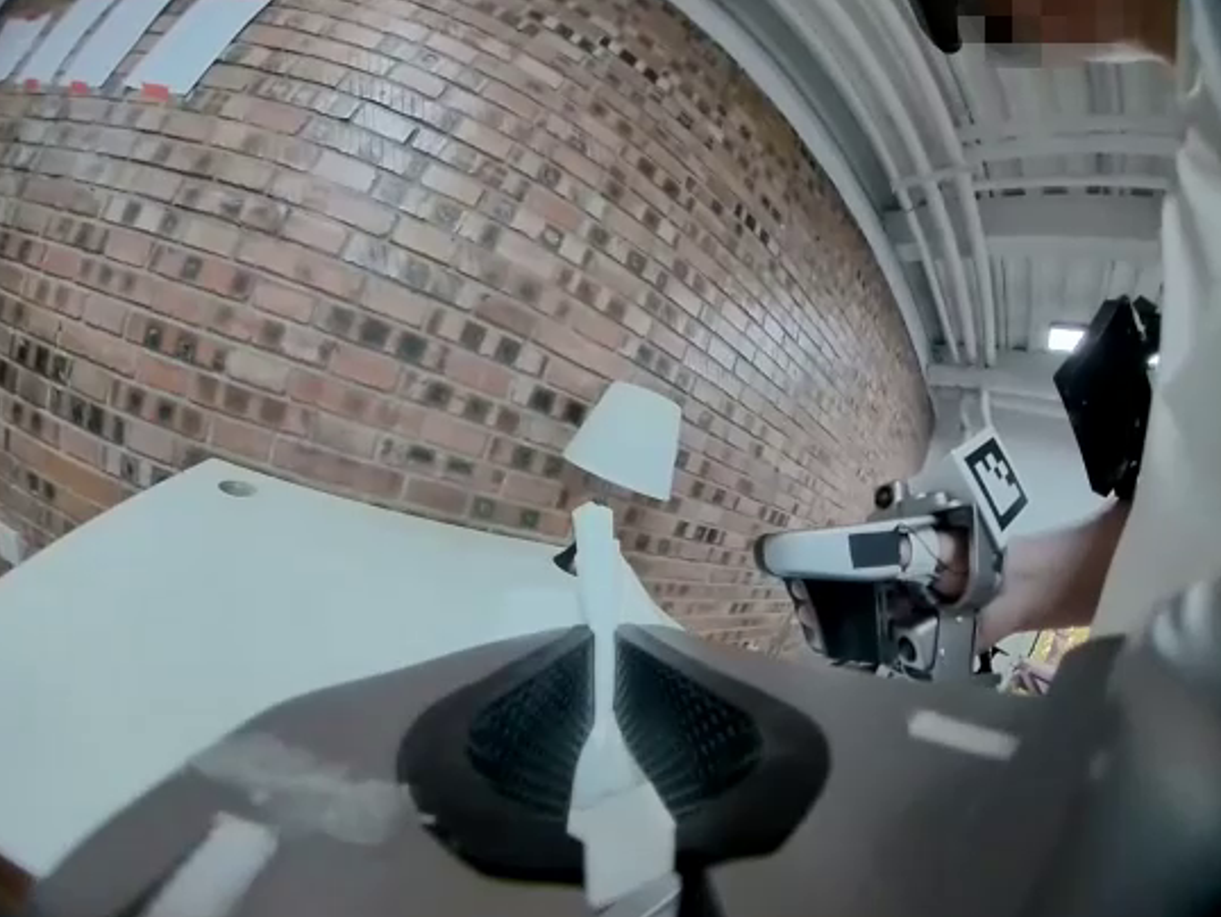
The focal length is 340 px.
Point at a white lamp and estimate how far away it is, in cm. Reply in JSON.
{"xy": [629, 436], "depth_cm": 57.4}
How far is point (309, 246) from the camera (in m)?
0.418
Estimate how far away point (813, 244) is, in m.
1.008
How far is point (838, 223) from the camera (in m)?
1.078
